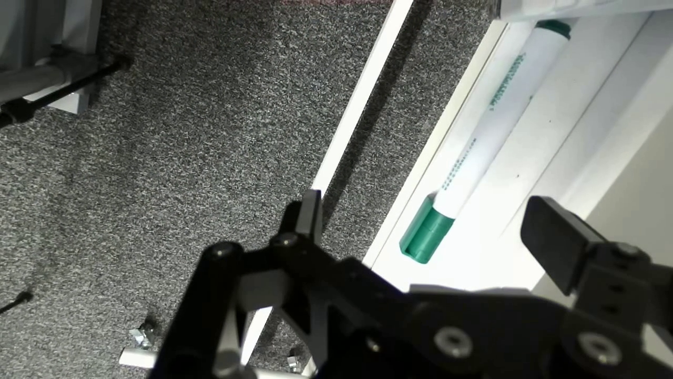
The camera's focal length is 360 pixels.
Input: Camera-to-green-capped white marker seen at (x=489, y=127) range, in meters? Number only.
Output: 0.192
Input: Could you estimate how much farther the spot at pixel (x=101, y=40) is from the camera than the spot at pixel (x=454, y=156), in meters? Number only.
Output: 0.520
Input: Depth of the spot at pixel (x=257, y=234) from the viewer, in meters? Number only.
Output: 0.963
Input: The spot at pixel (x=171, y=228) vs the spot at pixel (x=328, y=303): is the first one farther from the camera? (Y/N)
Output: Y
